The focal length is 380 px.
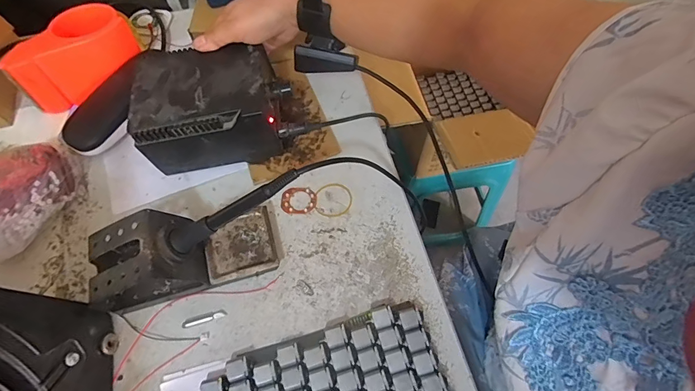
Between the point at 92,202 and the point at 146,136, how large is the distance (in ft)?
0.399

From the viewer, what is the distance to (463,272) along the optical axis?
1.680 ft

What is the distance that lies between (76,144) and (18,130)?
107 millimetres

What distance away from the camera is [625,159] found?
18.5 centimetres

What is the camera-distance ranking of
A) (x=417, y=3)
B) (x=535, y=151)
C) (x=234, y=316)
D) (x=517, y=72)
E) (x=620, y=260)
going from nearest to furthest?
1. (x=620, y=260)
2. (x=535, y=151)
3. (x=517, y=72)
4. (x=417, y=3)
5. (x=234, y=316)

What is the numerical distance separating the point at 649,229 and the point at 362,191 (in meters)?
0.279

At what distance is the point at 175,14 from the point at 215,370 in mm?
494

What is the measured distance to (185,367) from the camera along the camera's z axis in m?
0.357

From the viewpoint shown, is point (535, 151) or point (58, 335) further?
point (58, 335)

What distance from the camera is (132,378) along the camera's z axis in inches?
13.94

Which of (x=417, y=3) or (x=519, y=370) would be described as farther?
(x=417, y=3)

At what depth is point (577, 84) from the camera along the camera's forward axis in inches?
9.10

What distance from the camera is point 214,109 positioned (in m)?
0.378

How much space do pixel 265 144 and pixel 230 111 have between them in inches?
2.27

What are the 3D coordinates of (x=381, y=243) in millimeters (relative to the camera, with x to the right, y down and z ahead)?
(36, 51, 411)

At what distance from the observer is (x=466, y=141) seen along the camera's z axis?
620 mm

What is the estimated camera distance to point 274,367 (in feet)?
1.130

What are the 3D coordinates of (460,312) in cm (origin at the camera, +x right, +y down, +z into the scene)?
(14.0, 14.5, 47.2)

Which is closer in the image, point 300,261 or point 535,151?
point 535,151

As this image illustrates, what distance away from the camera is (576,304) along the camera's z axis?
0.232 metres

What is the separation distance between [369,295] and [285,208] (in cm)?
13.2

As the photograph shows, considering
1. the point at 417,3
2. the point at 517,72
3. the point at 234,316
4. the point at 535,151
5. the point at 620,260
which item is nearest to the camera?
the point at 620,260

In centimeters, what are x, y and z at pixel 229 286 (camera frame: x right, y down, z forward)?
(-12.0, 9.3, 39.1)
